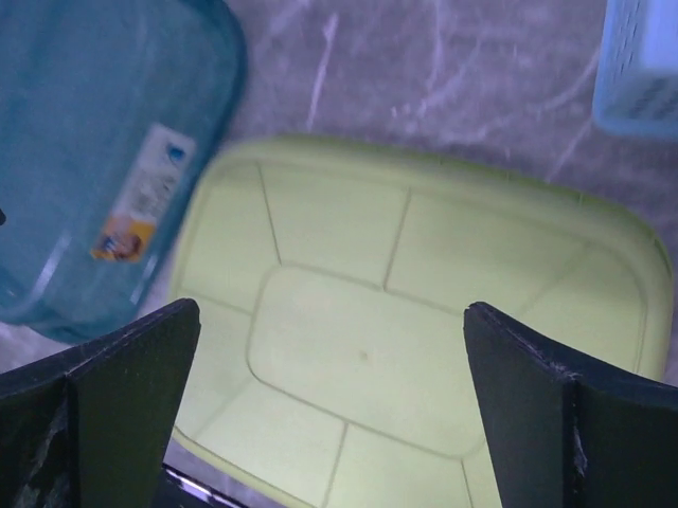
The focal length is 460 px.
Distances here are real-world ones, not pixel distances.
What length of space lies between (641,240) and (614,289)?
0.031 metres

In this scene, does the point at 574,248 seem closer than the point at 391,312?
Yes

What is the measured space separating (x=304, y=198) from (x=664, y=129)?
0.242 meters

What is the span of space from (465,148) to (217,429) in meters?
0.273

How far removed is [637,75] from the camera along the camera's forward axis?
0.243 metres

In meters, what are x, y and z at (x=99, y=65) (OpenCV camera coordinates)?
(-0.241, -0.190, 0.462)

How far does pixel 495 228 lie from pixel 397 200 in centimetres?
6.0

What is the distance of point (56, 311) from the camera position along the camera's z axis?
15.49 inches

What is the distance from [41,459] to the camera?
0.076 meters

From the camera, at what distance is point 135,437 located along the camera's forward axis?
0.108m

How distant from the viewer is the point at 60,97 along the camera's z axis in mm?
479

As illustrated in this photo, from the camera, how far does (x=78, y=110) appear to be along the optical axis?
18.54 inches

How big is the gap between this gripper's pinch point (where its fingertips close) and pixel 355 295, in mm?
143

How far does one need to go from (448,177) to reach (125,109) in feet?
0.826

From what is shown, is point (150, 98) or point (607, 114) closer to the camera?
point (607, 114)

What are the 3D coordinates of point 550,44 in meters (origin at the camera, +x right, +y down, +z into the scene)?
(0.152, -0.151, 0.325)

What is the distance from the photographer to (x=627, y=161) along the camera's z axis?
30.9 cm

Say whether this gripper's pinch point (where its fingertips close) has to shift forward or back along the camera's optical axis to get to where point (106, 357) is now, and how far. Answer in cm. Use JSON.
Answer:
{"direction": "back", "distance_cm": 5.3}

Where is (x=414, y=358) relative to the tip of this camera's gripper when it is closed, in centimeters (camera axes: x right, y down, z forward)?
(4.8, 4.5, 13.0)

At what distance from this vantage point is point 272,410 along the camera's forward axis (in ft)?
1.022

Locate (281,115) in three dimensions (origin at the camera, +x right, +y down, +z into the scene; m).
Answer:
(-0.050, -0.119, 0.396)

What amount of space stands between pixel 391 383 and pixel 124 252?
0.882ft

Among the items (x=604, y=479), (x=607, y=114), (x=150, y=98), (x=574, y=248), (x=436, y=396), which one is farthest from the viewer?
(x=150, y=98)

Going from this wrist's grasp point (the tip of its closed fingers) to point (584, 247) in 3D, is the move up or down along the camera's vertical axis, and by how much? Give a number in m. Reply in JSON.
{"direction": "up", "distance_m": 0.022}

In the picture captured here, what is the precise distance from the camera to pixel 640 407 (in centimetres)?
5.9

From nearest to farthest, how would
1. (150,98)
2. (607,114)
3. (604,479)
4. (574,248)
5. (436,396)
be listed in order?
1. (604,479)
2. (574,248)
3. (436,396)
4. (607,114)
5. (150,98)

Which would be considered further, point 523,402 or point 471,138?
point 471,138
